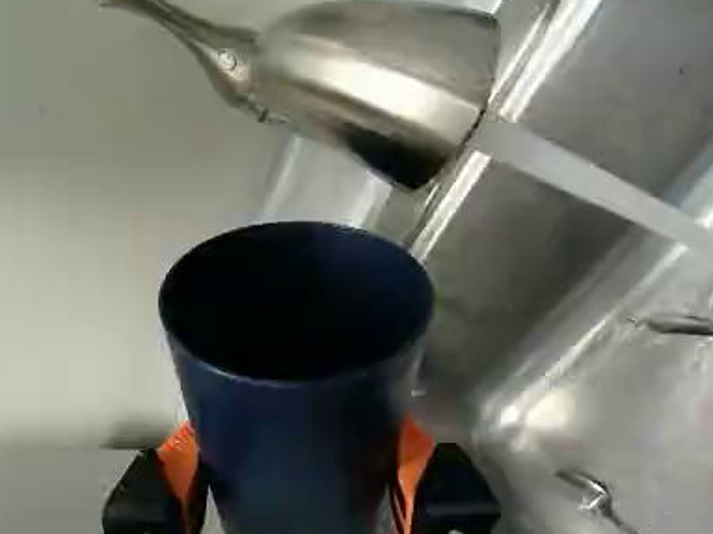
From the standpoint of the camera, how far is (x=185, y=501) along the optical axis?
0.122 meters

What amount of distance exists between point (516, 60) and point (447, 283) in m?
0.172

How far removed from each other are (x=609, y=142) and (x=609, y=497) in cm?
31.0

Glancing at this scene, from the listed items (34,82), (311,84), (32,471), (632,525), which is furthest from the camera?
(32,471)

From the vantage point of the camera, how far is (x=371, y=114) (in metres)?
0.144

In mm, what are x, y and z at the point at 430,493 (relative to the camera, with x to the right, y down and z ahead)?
(22, 66, 124)

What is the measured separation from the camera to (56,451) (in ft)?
1.548

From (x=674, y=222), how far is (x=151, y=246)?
0.432 m

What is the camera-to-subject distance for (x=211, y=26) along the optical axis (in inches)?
11.25

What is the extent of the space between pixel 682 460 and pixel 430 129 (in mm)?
413

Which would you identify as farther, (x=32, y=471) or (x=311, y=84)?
(x=32, y=471)

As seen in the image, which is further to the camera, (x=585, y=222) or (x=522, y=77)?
(x=585, y=222)

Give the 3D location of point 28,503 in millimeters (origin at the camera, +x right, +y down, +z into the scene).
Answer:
(-359, 256, 408)

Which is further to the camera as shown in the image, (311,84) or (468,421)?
(468,421)

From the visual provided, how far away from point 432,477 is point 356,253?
74 millimetres

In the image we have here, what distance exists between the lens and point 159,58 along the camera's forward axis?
1.244ft

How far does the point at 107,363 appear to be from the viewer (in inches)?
20.46

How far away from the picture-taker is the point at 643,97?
1.212 ft

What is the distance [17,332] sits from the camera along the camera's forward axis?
45.0 cm

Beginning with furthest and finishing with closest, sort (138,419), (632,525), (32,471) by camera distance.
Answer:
(138,419)
(32,471)
(632,525)

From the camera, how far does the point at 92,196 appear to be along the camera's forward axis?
410 mm

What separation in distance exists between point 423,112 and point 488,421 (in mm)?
453

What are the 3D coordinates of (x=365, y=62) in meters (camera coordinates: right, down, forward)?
(0.002, -0.058, 0.142)
